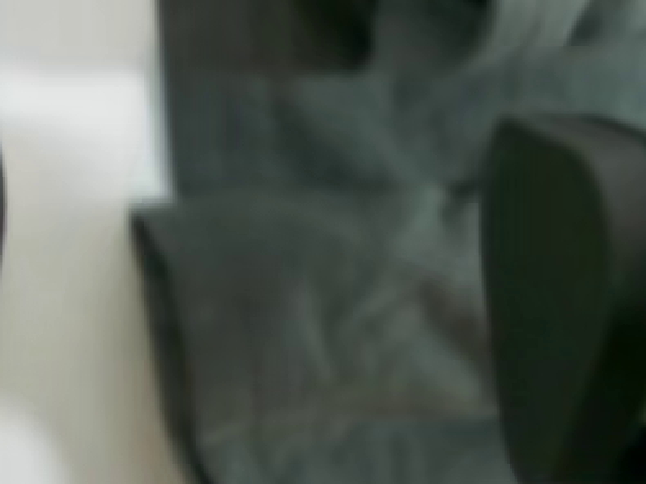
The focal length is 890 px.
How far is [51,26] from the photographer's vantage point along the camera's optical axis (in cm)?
12.6

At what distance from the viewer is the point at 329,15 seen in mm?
144

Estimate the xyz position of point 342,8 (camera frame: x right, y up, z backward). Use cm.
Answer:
(0.3, 3.8, -14.5)

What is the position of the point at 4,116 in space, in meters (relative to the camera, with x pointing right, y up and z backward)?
(-0.046, 0.018, -0.124)

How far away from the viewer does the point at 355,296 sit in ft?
0.432

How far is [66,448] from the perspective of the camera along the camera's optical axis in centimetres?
13.2

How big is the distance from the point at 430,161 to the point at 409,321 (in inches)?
1.05

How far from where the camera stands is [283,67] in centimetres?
14.2

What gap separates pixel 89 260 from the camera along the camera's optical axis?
0.432ft

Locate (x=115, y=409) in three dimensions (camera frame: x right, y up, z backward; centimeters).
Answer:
(-3.2, -2.6, -13.5)

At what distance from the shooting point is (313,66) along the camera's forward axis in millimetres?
144

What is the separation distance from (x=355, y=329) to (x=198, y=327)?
0.024m

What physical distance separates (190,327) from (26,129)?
38 mm

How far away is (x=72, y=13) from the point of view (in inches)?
5.00

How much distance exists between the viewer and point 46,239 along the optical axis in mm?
128
